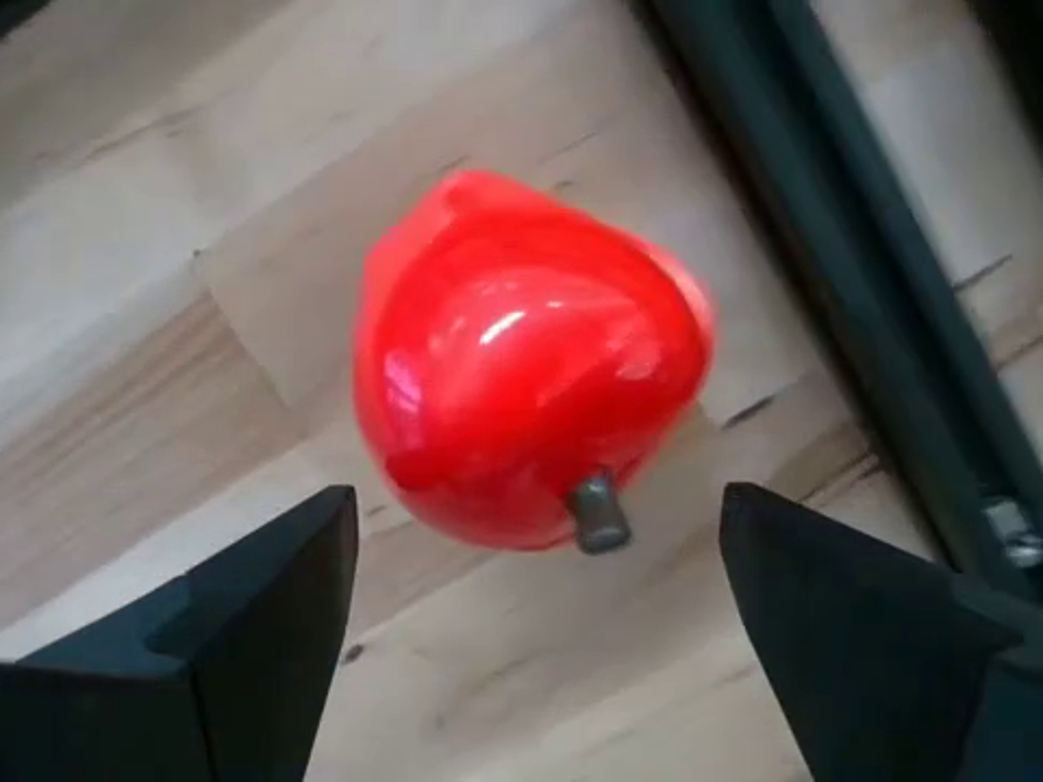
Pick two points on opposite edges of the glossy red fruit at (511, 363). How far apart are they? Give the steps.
True span ~ 5.5 cm
Endpoints: (431, 524), (586, 215)
Span in pixels = sqrt((586 - 431)**2 + (524 - 215)**2) = 346 px
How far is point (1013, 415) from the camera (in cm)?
13.2
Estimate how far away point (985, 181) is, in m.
0.14
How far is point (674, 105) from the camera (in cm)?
13.9
